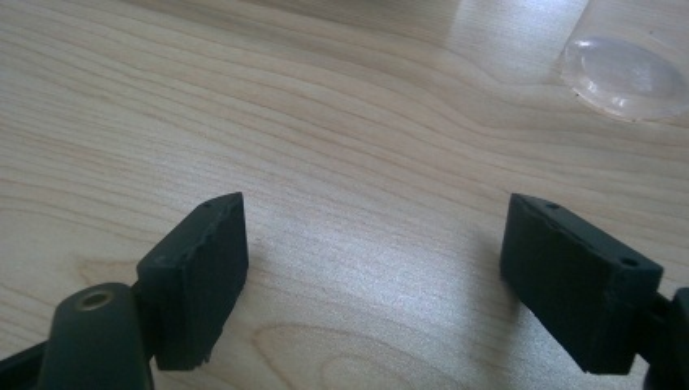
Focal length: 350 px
the surface at (47, 21) distance from viewpoint (inches): 6
distance between the surface at (241, 371) and the surface at (537, 345) (inches): 3
the surface at (241, 371) depth estimate (inches): 4
depth at the surface at (374, 160) (inches): 5
